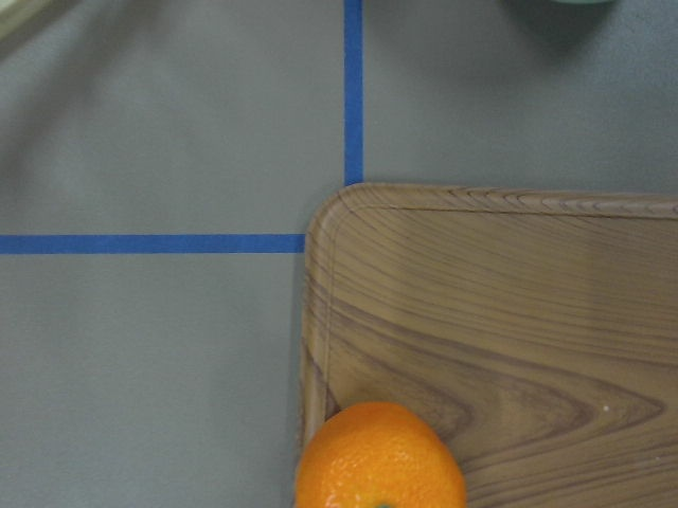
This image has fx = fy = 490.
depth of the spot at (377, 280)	0.247 meters
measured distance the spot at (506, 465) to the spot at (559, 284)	0.093 meters
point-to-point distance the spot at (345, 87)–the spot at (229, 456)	0.201 meters
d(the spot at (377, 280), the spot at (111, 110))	0.167 meters
